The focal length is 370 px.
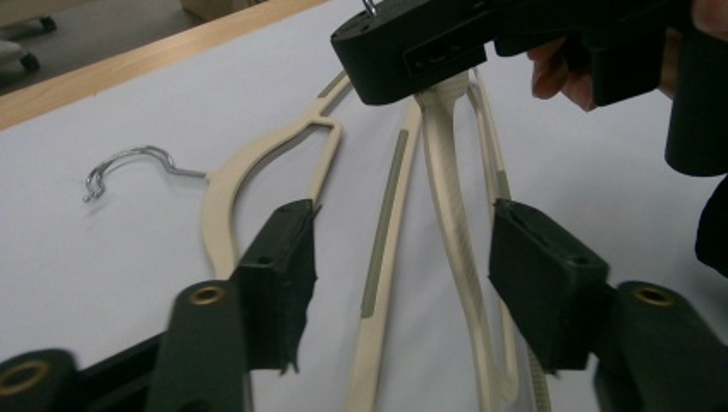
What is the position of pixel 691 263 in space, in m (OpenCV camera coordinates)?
(0.190, 0.033, 0.215)

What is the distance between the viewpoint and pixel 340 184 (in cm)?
25.1

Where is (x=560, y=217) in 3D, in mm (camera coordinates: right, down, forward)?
(125, 7, 236)

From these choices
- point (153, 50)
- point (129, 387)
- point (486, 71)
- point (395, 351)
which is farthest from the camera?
point (153, 50)

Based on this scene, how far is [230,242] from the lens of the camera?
8.46 inches

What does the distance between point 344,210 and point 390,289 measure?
0.200 feet

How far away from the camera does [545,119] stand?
301mm

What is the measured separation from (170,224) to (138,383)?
0.185m

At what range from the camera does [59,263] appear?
0.685 ft

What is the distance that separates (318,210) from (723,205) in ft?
0.683

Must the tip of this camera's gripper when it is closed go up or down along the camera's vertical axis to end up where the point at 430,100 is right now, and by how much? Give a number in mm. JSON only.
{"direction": "up", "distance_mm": 43}

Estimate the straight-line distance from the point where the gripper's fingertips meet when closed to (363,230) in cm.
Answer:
11.4

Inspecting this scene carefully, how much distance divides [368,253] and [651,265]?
0.538 ft

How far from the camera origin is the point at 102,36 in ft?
5.169

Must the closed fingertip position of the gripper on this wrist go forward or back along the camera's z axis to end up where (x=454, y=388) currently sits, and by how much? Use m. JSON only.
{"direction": "forward", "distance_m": 0.057}

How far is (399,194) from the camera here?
238 mm

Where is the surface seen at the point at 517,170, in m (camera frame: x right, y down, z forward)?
(0.108, -0.025, 0.263)

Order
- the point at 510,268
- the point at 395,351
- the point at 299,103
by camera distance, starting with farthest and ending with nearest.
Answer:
the point at 299,103 > the point at 395,351 > the point at 510,268

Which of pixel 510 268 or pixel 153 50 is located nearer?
pixel 510 268

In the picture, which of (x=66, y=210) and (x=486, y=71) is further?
(x=486, y=71)

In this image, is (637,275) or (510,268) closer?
(510,268)

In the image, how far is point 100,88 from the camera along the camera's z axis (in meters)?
0.353

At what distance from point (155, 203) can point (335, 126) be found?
0.440 ft

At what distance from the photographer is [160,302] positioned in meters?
0.195

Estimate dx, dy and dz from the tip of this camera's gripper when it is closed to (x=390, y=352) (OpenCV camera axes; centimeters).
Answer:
(0.3, 6.4, 6.7)

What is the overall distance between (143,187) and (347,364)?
0.584 ft

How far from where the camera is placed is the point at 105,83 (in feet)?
1.179
